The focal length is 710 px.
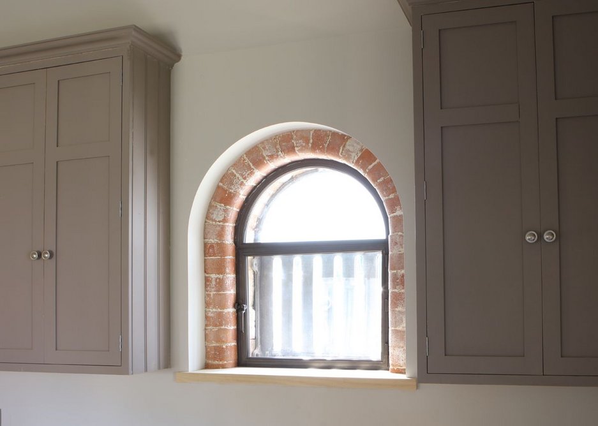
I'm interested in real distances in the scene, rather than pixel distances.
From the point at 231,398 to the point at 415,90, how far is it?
156 centimetres

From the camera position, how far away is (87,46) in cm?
306

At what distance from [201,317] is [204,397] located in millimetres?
364

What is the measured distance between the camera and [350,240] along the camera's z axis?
3.26m

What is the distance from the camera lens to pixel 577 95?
2.42 meters

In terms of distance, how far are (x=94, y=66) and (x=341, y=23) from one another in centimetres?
107

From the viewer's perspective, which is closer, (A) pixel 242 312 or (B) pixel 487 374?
(B) pixel 487 374

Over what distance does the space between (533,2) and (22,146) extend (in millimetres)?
2196

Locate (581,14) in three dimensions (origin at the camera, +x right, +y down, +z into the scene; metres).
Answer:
(0.96, -0.68, 2.43)

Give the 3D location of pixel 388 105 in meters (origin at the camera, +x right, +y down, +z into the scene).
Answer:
(0.38, -0.45, 3.00)

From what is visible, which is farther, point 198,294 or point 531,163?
point 198,294

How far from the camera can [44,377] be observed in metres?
3.49

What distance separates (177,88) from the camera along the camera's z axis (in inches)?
132

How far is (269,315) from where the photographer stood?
3.40m

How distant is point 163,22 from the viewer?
10.1 ft

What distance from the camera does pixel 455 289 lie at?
2477mm

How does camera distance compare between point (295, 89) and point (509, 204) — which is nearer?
point (509, 204)

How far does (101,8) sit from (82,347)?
56.6 inches

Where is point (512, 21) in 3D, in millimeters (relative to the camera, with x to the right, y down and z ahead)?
(742, -668, 2486)

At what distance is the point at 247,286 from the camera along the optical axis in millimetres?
3410

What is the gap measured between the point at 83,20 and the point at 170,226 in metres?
0.99
